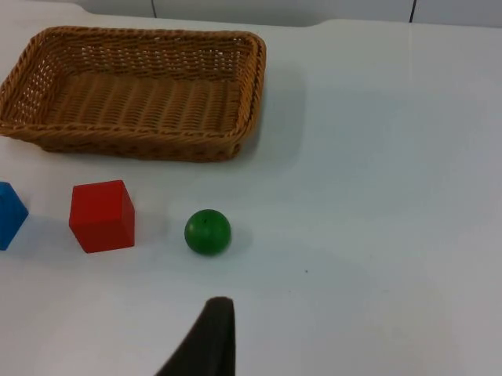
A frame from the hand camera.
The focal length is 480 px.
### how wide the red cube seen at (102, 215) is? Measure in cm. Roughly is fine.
Approximately 6 centimeters.

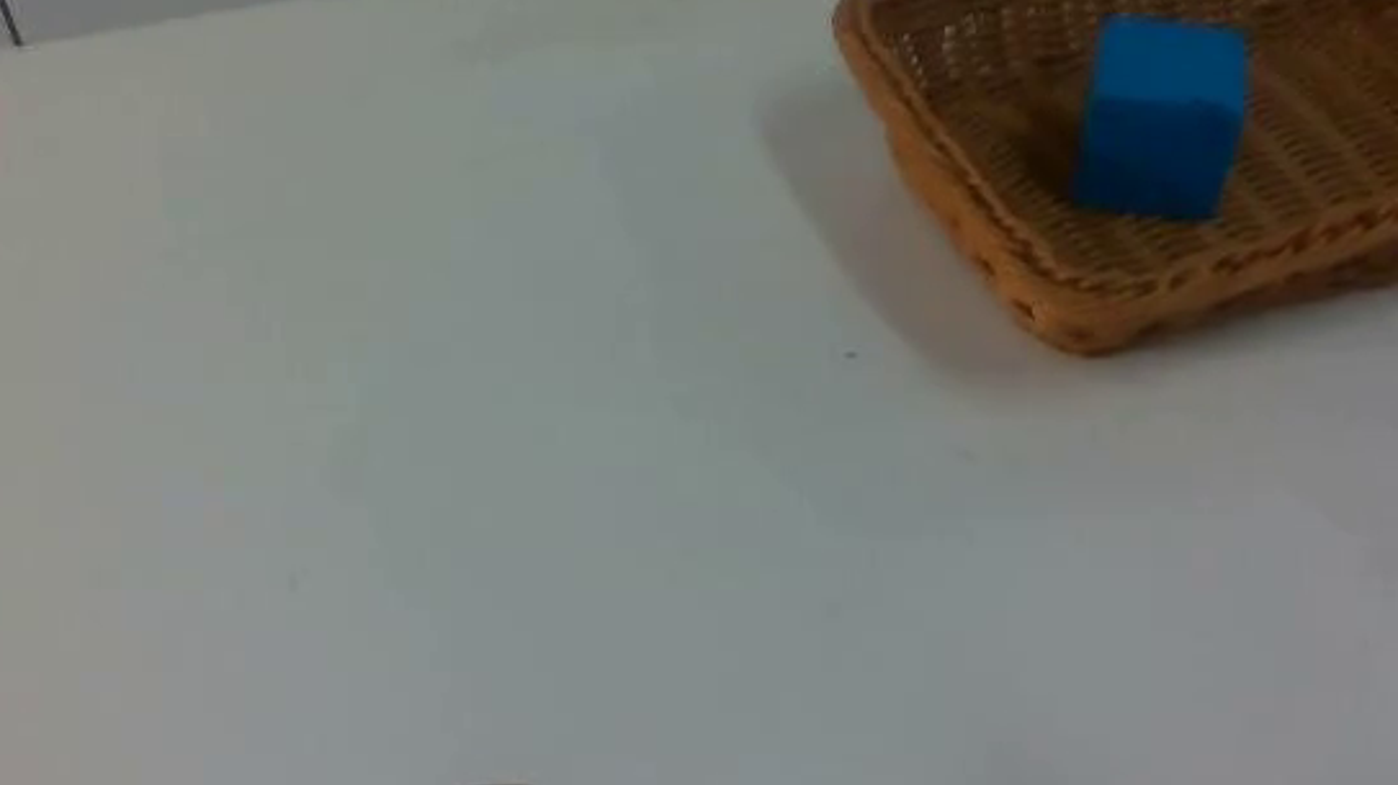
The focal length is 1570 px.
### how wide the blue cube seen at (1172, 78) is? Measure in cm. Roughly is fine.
Approximately 5 centimeters.

